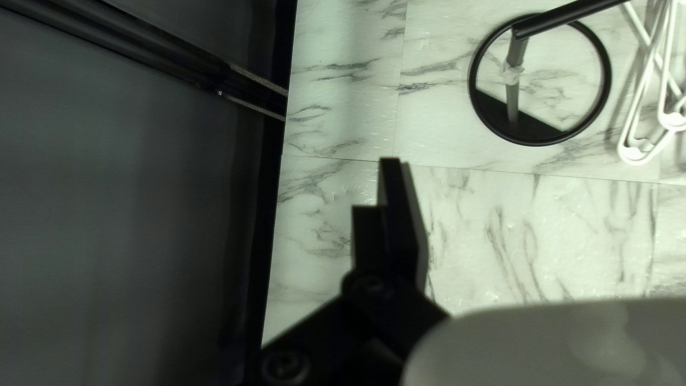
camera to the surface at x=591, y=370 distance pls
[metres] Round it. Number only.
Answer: 0.07
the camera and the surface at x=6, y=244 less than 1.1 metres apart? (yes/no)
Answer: yes
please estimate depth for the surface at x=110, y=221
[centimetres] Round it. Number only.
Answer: 63
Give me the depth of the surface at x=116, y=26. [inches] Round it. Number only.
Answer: 23
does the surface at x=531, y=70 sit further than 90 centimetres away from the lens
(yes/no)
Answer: no
